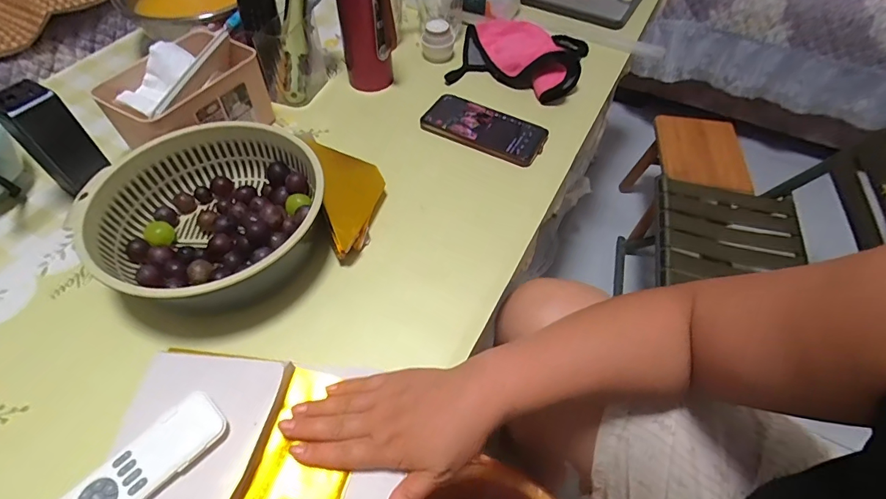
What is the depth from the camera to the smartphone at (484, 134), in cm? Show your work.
Edge pixels: (429, 108), (542, 151)
Actual size across the view ≈ 16.2 cm
Apparent size = √((542 − 429)² + (151 − 108)²) = 121 px
Focal length ≈ 450 px
Distance = focal length × actual size ÷ apparent size = 450 × 16.2 ÷ 121 = 60.2 cm
